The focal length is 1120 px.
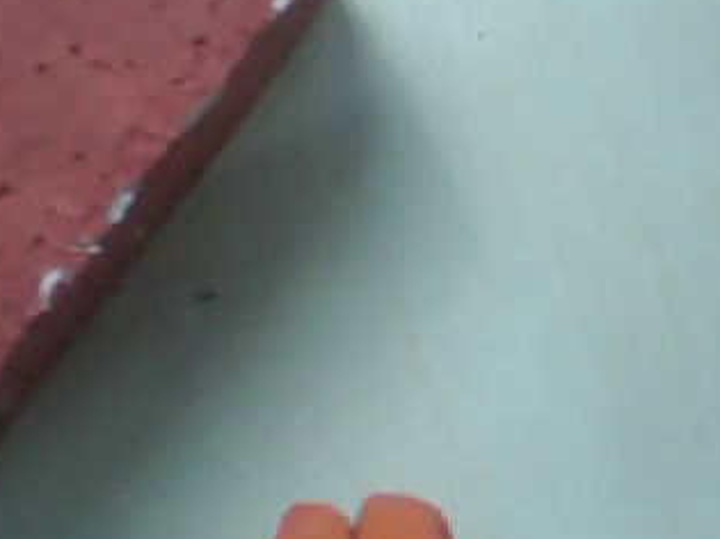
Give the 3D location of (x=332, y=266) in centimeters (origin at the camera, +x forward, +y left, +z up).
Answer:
(17.4, 0.4, 0.1)

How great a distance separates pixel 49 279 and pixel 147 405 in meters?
0.056

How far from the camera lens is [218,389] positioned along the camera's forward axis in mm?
171

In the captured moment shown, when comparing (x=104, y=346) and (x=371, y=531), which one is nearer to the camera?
(x=371, y=531)

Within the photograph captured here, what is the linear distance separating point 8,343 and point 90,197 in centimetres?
1.7

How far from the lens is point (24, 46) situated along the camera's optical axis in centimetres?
11.9

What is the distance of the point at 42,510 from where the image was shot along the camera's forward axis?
16.8cm

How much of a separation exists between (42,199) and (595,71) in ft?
0.315

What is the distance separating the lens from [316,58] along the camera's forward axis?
175mm

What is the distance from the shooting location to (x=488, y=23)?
17.8 cm

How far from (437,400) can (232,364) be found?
32 millimetres

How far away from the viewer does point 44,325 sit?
12.5 cm

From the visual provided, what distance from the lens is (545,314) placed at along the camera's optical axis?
0.176 metres

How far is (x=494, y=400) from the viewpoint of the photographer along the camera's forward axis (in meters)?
0.175

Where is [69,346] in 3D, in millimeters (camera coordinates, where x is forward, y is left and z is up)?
(167, 43, -11)

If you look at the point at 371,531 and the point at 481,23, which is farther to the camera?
the point at 481,23

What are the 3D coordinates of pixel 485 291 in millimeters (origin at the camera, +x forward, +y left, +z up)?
(176, -20, -3)

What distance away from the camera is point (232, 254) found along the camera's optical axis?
172mm

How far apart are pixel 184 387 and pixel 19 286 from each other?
0.057 m

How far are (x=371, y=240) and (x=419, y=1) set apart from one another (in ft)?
0.126

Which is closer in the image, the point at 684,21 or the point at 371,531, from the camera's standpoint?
the point at 371,531
